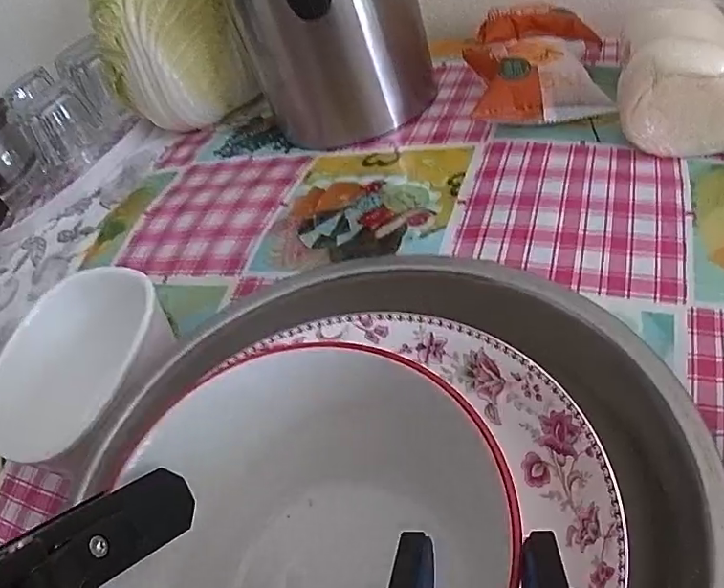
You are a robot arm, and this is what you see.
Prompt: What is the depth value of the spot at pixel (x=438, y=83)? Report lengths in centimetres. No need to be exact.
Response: 45 centimetres

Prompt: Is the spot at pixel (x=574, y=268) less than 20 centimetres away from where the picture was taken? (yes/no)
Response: No

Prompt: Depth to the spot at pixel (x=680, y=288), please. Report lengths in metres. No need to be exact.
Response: 0.26 metres

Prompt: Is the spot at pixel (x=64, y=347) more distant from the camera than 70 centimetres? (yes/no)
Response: No

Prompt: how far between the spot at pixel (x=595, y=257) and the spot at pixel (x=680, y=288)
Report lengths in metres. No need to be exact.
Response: 0.05 metres

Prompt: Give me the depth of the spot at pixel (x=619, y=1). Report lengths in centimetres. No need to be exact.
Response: 44 centimetres

